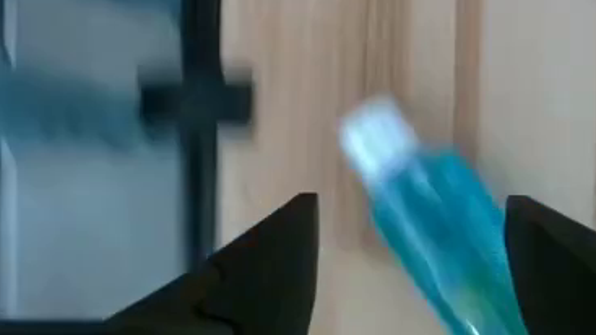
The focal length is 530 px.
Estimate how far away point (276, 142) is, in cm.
20.2
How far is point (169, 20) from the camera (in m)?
0.23
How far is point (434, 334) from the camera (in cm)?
17.7
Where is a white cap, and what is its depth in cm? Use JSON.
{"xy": [377, 140], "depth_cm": 17.6}
